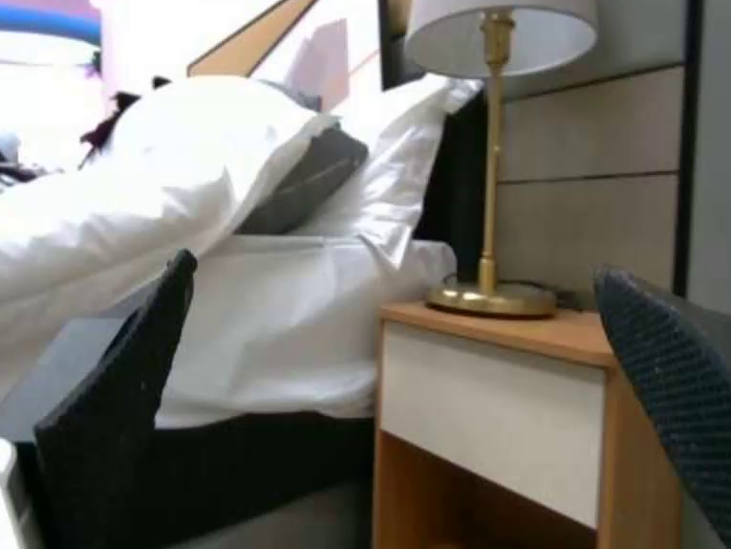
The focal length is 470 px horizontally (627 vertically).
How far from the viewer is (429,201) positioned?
3.334 feet

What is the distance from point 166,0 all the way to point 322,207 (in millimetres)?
2185

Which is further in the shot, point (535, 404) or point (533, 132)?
point (533, 132)

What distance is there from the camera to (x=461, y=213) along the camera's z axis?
1.01 meters

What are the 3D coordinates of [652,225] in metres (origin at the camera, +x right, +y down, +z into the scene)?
(0.460, -0.059, 0.750)

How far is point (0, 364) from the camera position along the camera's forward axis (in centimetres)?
48.2

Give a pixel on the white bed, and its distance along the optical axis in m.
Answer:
(140, 256), 0.552 m

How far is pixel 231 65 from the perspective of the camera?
192.3cm

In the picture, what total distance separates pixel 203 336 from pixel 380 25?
73.2 centimetres

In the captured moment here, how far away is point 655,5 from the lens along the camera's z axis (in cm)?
73.7

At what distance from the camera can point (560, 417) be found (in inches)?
21.78

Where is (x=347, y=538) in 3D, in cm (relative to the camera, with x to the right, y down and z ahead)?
(-3.4, 36.5, 84.8)

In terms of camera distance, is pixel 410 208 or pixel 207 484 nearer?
pixel 207 484

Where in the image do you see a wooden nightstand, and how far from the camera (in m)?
[512,421], 0.599 m

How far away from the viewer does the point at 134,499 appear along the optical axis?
604 millimetres

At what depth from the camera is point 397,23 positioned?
3.798 feet

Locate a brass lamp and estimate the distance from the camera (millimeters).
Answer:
(494, 133), 779 millimeters

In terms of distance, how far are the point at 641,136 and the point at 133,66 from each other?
3.15m

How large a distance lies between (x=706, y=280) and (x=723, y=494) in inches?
29.88

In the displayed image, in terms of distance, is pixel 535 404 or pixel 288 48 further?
pixel 288 48
